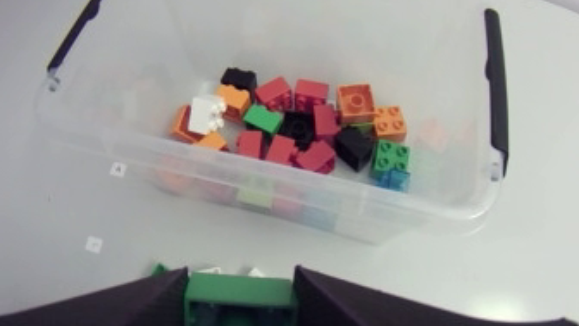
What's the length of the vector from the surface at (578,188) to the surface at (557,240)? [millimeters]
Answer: 71 millimeters.
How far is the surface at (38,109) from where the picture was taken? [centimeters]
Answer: 21.4 centimeters.
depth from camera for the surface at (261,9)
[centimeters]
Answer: 31.7 centimeters.
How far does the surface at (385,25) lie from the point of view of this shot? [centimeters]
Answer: 29.8 centimeters.
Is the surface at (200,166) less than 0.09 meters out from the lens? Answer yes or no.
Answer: No.
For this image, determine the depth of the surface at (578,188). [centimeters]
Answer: 35.3 centimeters.
